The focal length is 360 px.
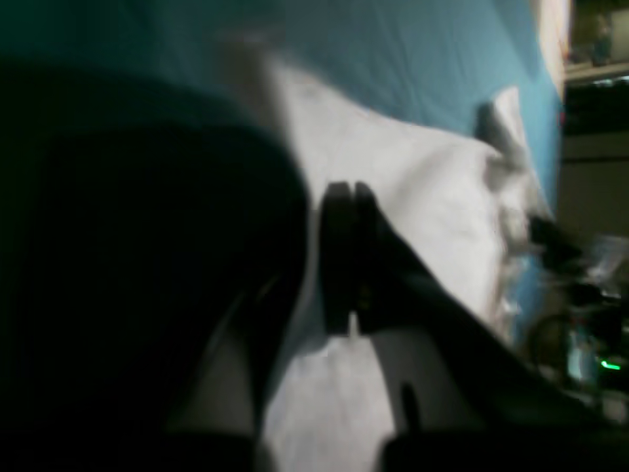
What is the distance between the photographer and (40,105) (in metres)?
0.09

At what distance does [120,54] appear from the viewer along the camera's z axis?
0.10 meters

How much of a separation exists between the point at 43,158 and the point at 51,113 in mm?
12

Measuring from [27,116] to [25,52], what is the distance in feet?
0.05

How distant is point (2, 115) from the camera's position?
0.09m

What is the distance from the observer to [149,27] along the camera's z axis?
0.11 meters

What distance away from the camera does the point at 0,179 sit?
0.09 meters

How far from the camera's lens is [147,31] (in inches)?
4.28

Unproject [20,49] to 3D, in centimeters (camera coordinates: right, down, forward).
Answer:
(-7.0, -4.4, 8.8)

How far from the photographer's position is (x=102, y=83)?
101 millimetres

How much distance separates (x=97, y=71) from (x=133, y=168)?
2.7 centimetres

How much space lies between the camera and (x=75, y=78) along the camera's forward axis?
0.316 feet

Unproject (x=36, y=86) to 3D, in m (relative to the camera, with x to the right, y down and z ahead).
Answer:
(-0.068, -0.037, 0.090)

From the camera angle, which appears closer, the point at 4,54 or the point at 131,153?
the point at 4,54

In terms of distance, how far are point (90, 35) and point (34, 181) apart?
4.2cm

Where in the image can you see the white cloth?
[406, 196]
